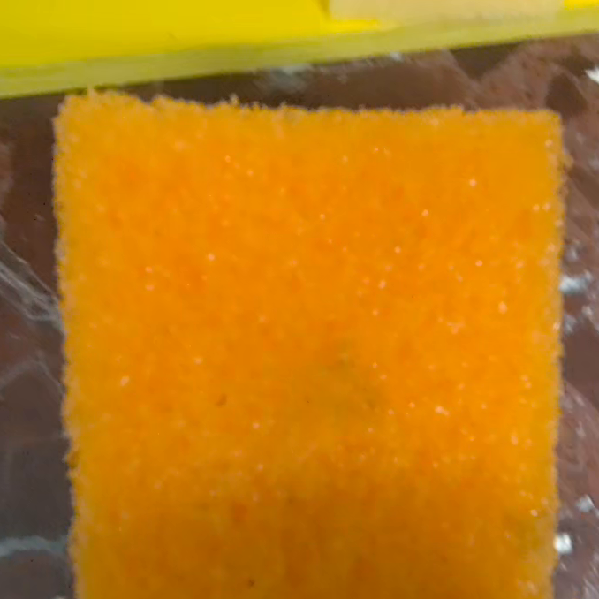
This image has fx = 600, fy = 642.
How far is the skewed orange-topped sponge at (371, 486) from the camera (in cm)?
7.6
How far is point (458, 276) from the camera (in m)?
0.074
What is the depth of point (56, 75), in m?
0.175
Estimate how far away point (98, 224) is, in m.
0.073
